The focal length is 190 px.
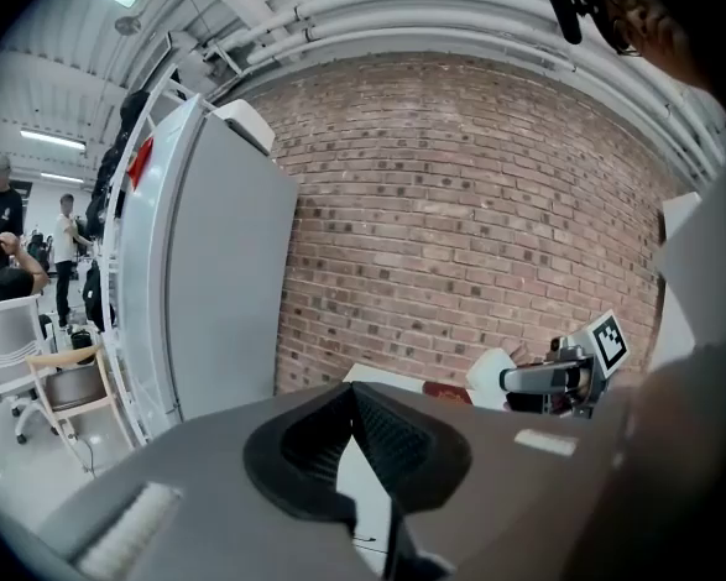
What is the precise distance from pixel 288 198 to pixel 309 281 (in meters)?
0.378

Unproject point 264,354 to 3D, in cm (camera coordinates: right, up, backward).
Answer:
(-43.8, -28.5, -74.1)

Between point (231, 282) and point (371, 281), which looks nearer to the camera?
point (231, 282)

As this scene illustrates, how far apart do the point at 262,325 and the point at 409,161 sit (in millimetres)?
943

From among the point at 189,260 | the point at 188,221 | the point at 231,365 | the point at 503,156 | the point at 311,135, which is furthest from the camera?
the point at 311,135

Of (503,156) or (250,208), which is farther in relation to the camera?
(503,156)

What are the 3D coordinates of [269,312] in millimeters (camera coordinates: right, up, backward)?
(-399, -92, -734)

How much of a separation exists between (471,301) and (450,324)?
0.409 ft

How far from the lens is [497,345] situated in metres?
0.662

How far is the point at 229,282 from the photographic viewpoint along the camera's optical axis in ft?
1.679

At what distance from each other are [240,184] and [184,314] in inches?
16.31

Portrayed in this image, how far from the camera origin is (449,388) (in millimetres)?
604

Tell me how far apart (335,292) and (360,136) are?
0.764 metres

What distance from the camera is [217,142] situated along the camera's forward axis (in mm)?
338

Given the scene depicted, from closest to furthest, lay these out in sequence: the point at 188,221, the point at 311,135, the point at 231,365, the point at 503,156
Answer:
the point at 188,221 < the point at 231,365 < the point at 503,156 < the point at 311,135

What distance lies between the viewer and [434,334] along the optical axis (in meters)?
0.723

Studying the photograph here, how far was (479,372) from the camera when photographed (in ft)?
0.620

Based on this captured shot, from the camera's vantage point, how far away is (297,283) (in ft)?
2.816

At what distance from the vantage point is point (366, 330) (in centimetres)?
78.9

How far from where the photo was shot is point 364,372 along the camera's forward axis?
2.409 ft

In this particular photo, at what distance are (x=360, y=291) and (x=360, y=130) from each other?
31.07 inches

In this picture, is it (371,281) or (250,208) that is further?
(371,281)

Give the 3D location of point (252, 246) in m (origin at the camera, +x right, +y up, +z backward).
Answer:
(-0.381, 0.155, -0.580)
